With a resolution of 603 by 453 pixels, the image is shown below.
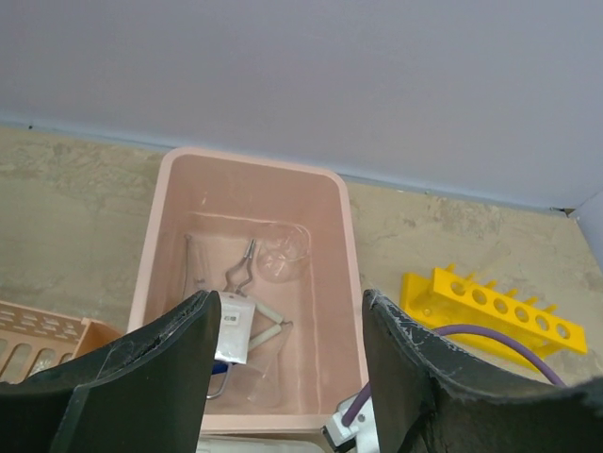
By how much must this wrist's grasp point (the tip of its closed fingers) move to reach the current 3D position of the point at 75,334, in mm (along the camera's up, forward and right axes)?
(-83, 262, -224)

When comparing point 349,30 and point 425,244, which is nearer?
point 349,30

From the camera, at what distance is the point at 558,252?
74.8 centimetres

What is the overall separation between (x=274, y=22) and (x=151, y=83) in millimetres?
193

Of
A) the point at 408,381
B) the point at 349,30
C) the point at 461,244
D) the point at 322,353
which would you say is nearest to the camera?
the point at 408,381

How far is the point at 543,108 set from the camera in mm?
617

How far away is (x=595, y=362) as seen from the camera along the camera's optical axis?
0.627m

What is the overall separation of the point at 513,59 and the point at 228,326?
513 mm

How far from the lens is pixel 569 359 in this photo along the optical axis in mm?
617

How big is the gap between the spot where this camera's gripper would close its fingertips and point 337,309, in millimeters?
298

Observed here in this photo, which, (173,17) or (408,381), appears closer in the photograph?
(408,381)

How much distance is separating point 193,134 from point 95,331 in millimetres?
347

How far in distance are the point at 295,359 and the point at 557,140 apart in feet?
1.869

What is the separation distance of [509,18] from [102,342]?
0.599m

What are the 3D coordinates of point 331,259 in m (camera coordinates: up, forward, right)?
(-0.038, 0.477, 0.035)

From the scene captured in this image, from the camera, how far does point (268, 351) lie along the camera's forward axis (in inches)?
19.42

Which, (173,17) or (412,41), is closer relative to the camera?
(173,17)

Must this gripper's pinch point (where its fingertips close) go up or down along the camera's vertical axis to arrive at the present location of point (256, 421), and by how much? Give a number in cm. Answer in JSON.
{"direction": "down", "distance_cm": 12.7}

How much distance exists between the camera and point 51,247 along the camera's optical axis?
1.644 ft

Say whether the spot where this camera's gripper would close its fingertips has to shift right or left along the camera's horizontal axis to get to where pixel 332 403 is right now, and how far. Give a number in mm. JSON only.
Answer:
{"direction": "right", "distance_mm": 36}

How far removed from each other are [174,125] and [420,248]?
43.4 centimetres

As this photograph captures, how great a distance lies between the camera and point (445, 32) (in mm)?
511

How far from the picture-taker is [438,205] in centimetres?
73.1

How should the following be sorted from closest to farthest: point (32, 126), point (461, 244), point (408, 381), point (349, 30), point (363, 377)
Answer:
1. point (408, 381)
2. point (363, 377)
3. point (349, 30)
4. point (32, 126)
5. point (461, 244)

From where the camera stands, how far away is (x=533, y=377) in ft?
1.914

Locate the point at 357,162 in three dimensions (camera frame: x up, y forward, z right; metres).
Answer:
(0.110, 0.699, 0.097)

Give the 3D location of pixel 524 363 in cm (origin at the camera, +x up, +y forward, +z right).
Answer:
(-20.3, 58.4, 33.0)
